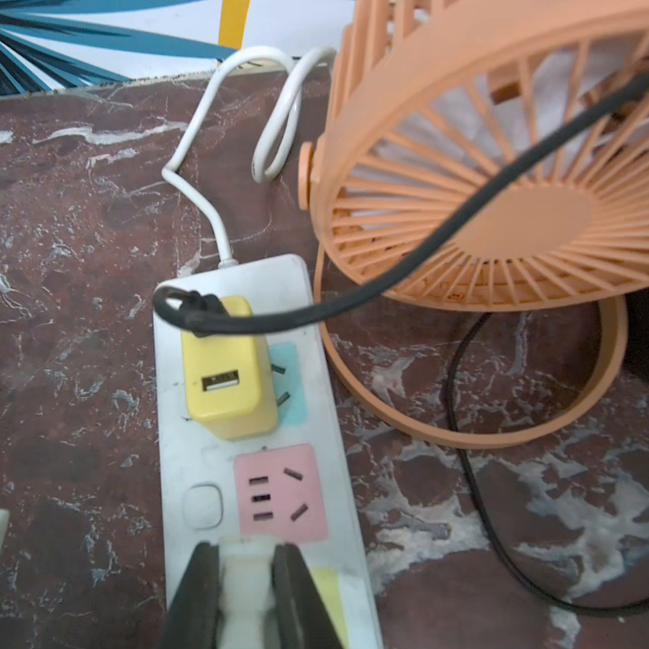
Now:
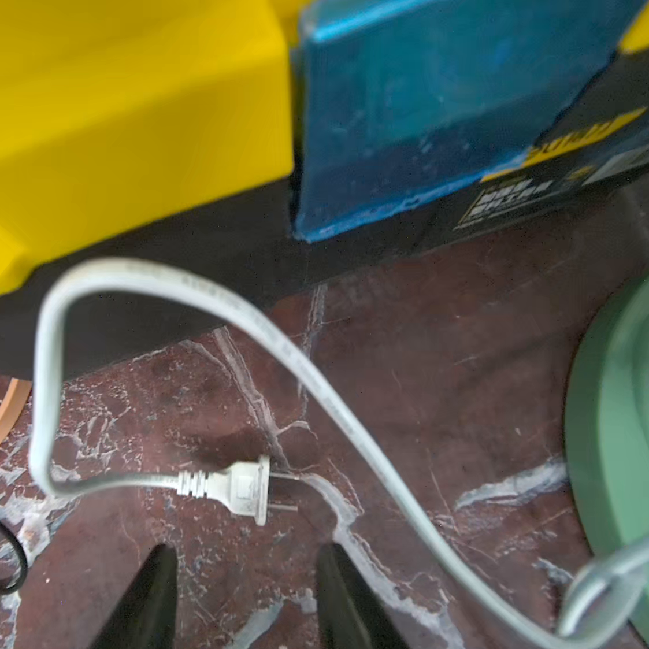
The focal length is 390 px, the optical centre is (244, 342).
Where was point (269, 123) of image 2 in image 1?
out of view
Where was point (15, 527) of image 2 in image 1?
[572, 532]
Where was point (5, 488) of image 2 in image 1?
[557, 479]
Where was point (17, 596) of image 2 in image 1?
[574, 619]
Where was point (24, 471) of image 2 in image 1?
[585, 471]
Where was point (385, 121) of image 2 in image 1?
out of view
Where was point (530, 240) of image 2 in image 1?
out of view
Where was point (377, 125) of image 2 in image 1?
out of view
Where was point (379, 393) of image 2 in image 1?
out of view
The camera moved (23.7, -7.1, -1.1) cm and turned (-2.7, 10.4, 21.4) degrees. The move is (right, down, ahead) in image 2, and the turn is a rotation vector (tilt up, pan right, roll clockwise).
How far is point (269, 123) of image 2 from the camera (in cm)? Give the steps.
Match in image 1: out of view, so can't triangulate
Depth by eye ≈ 6.7 cm
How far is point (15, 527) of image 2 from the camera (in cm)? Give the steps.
Match in image 1: (572, 532)
Lens distortion: small, but non-square pixels can throw off triangulation
Depth by eye ≈ 19.8 cm
